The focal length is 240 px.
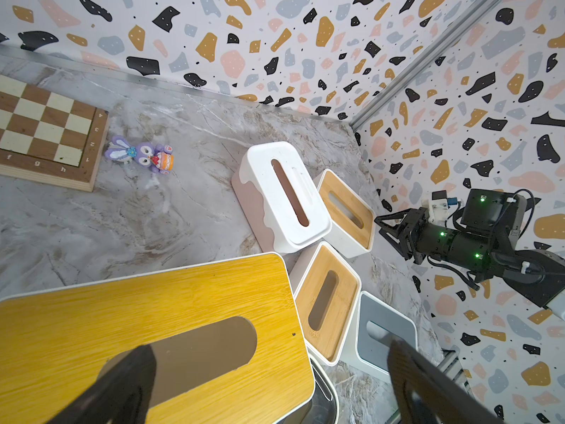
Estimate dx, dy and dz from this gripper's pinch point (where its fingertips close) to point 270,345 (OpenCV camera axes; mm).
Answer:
(-7, 56, 111)

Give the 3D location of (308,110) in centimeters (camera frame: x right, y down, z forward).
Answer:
(7.7, -29.1, 75.0)

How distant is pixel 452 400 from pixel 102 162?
0.450 metres

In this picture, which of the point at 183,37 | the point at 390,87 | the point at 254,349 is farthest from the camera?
the point at 390,87

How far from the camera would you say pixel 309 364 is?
218 mm

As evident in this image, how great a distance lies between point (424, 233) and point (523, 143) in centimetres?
34.9

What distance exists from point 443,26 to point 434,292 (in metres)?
0.675

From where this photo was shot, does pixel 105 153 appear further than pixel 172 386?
Yes

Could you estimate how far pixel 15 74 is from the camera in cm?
33.4

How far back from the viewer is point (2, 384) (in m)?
0.116

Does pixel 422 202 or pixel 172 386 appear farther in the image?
pixel 422 202

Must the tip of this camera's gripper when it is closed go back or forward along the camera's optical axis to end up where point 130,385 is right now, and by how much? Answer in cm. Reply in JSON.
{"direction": "back", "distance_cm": 1.8}

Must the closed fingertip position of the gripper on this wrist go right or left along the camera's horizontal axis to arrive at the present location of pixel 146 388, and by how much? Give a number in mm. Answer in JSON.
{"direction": "left", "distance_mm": 47}

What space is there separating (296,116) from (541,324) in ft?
2.474

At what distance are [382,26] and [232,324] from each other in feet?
2.191

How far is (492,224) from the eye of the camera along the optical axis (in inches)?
15.11

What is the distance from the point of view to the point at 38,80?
34.9 centimetres

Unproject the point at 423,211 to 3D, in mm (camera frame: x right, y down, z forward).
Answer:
(273, 0, 473)

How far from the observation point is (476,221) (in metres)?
0.397

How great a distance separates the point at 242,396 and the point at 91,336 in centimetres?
11.3

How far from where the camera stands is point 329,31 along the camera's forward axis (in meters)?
0.535

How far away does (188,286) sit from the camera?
0.184 metres

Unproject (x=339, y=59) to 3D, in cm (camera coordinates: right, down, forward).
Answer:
(13.9, -35.3, 61.0)

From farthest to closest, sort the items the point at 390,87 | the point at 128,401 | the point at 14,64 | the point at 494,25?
the point at 390,87 → the point at 494,25 → the point at 14,64 → the point at 128,401

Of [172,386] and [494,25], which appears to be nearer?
[172,386]

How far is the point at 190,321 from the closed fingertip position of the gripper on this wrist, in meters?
0.109

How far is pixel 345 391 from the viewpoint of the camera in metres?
0.444
